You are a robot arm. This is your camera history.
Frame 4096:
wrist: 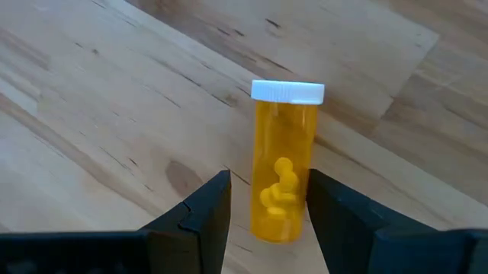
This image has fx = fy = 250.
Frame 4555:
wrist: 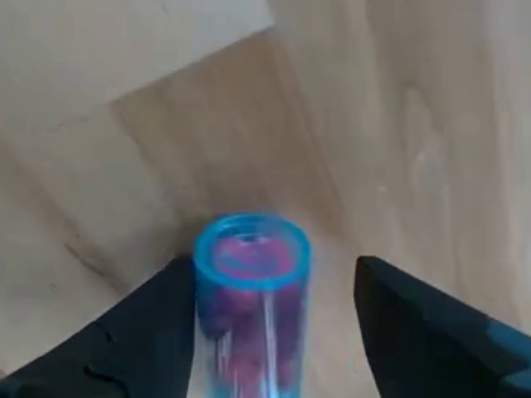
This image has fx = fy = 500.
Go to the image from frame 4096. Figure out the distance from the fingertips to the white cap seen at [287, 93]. 4.0 centimetres
